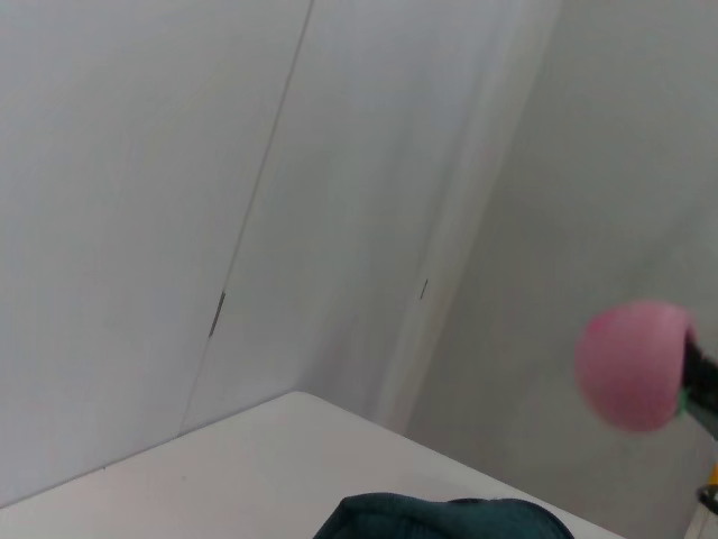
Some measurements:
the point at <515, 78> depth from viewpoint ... 1290 mm
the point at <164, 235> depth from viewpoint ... 492 mm
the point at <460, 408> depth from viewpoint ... 1558 mm
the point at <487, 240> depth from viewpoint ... 1523 mm
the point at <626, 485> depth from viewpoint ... 1454 mm
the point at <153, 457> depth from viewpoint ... 583 mm
